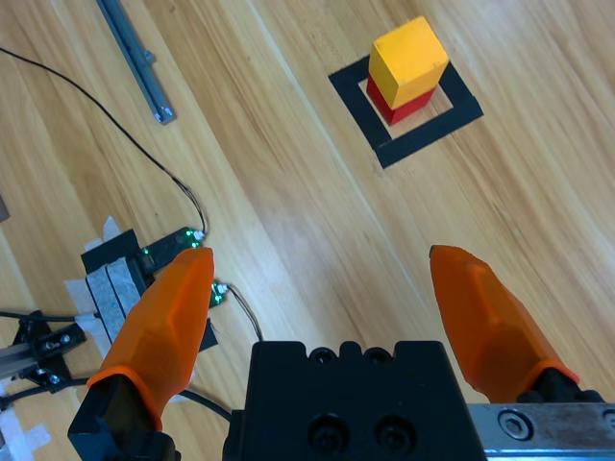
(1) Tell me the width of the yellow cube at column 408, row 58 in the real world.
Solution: Roughly 2.2 inches
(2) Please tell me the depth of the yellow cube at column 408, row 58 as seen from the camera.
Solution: Roughly 10.3 inches
